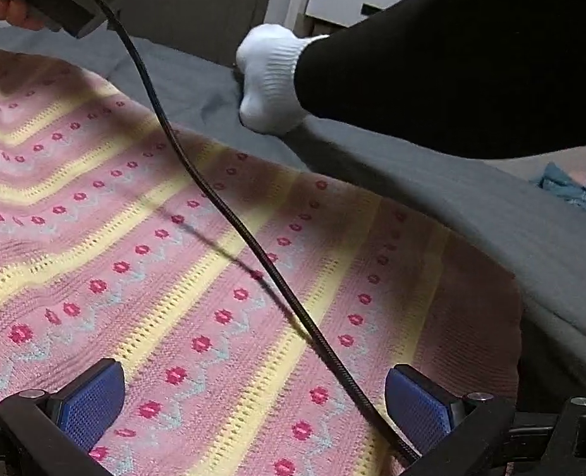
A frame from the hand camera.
Between the grey bedsheet at column 573, row 262 and the pink knitted sweater at column 142, row 222, how far is it, in centimetres?
37.7 centimeters
Distance from camera to the grey bedsheet at column 573, row 262 minus distance to the pink knitted sweater at column 142, row 222: what is it, in centimetres?
17.8 centimeters
Say whether the spot at pixel column 238, row 3 sits closer to the lens than the spot at pixel column 326, row 433 does. (yes/no)
No
I need the actual distance from the spot at pixel column 128, row 230 to the spot at pixel column 238, row 3, not the on-screen one. (in centimetres)
234.6 centimeters
